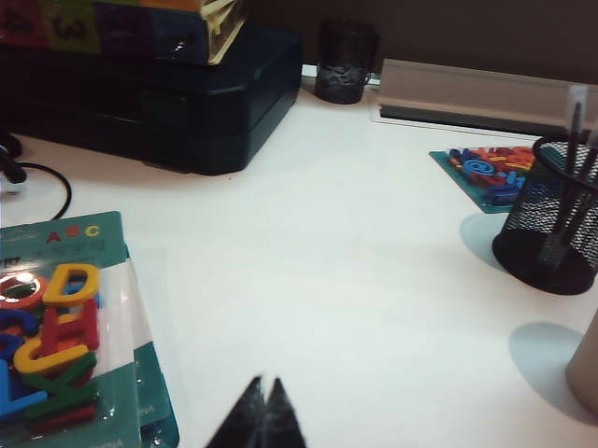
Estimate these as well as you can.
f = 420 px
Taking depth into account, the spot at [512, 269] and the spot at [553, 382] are 10.4 centimetres apart.
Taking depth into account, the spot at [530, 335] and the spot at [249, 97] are 31.2 centimetres apart.
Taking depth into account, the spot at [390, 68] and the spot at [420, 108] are 7.7 centimetres apart.
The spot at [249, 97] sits 40.7 centimetres from the camera.
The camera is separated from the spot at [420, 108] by 64.8 centimetres.
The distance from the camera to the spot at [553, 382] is 27.3 centimetres.
